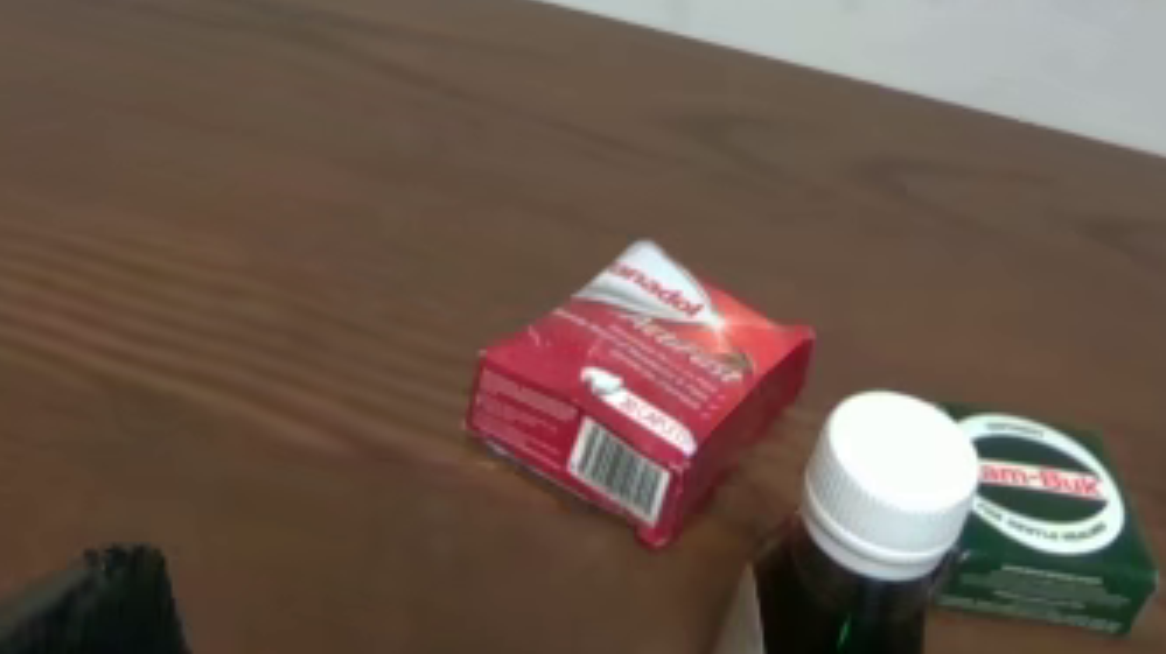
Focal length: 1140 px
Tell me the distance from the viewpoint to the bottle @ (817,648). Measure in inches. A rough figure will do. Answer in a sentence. Along the camera's viewing axis, the bottle @ (817,648) is 8 in out.
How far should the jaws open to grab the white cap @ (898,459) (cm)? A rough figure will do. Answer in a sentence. A gripper closing on the white cap @ (898,459) needs an opening of about 3 cm.
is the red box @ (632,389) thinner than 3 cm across No
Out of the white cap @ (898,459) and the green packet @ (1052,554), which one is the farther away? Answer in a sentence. Comparing the white cap @ (898,459) with the green packet @ (1052,554), the object at greater depth is the green packet.
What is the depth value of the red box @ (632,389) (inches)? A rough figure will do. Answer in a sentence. The range from the camera to the red box @ (632,389) is 13 in.
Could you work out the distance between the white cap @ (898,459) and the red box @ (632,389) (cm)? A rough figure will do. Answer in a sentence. Measured in 3D, the distance from the white cap @ (898,459) to the red box @ (632,389) is 13 cm.
